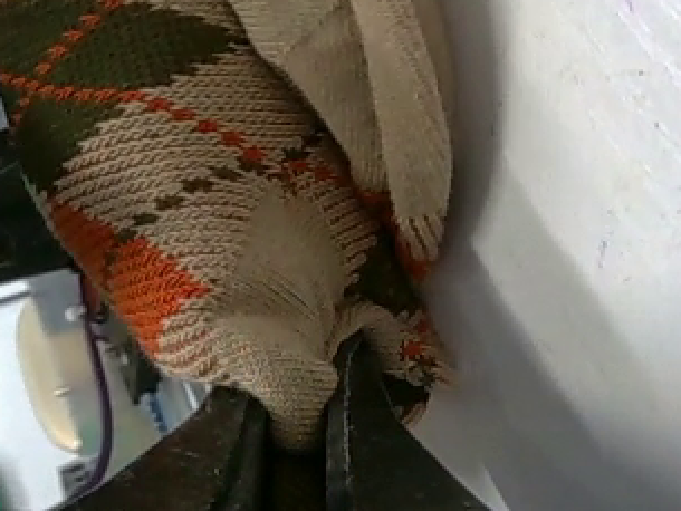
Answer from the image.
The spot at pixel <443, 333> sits 14.2 cm from the camera.
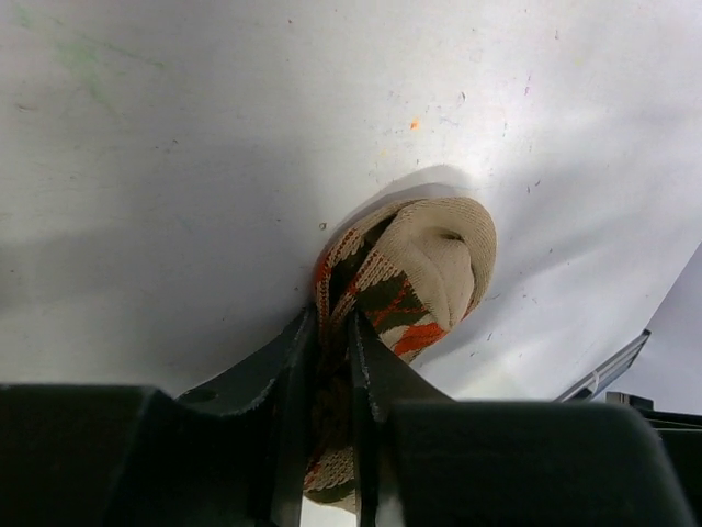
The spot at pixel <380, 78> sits 11.9 cm from the camera.
